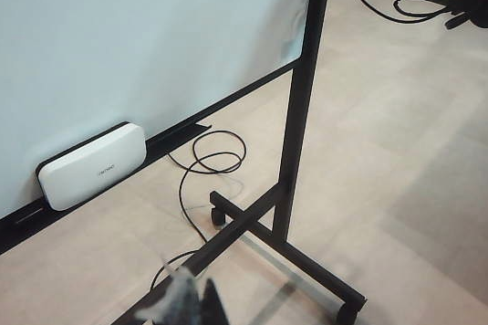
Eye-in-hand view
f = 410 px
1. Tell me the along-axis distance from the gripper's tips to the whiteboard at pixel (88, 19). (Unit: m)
about 0.361 meters
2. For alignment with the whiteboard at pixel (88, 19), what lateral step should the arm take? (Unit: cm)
left 14.7 centimeters
